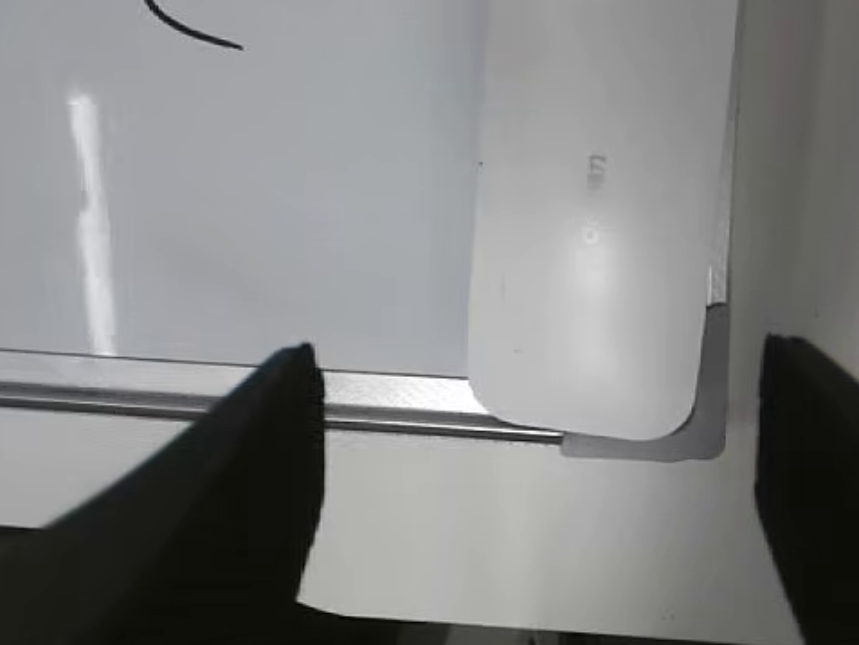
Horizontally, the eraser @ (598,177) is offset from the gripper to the right.
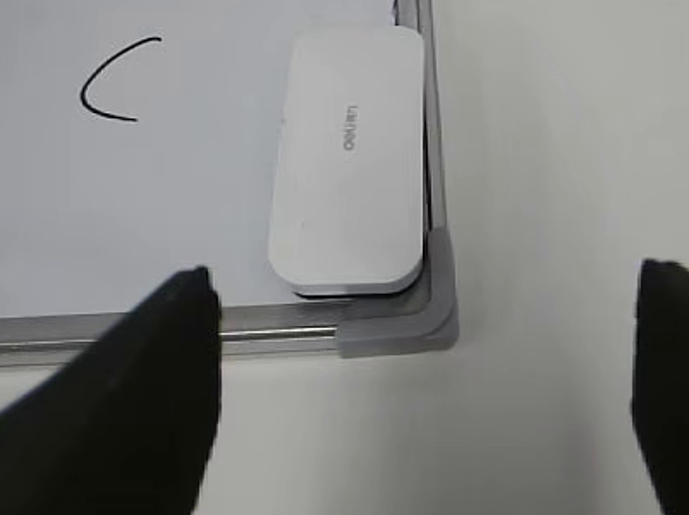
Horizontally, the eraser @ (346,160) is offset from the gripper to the left.
